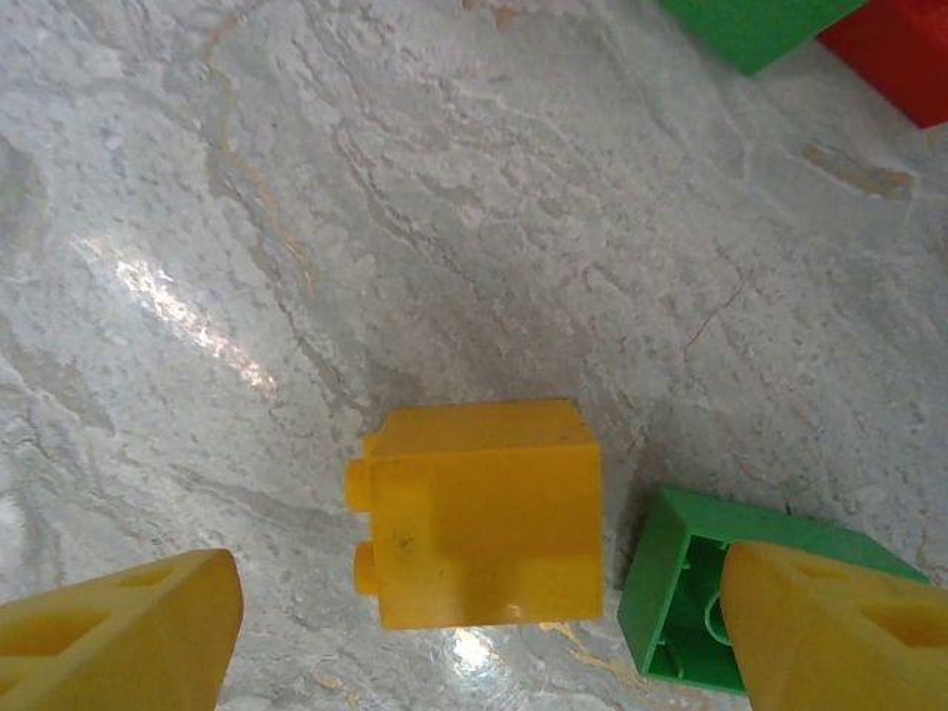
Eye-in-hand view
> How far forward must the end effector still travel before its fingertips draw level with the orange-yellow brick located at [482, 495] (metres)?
0.007 metres
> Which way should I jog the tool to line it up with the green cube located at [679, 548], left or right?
Right
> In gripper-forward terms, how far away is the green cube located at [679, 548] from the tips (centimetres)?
1.4 centimetres
